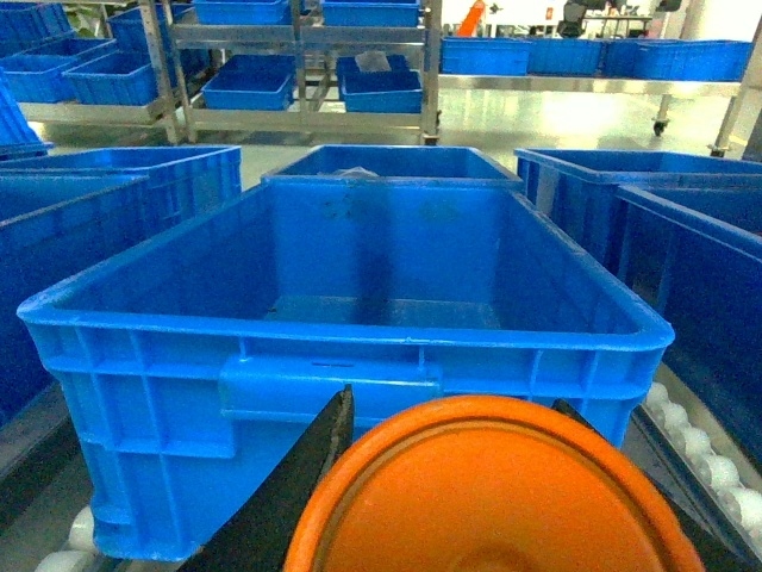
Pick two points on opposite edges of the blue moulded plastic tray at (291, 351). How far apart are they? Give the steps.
Physical size: about 32.7 cm
Endpoints: (71, 409), (605, 270)
Size in pixels = sqrt((605 - 71)^2 + (409 - 270)^2) = 552 px
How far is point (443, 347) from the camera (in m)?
0.218
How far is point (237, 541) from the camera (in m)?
0.061
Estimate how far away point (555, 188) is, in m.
0.816
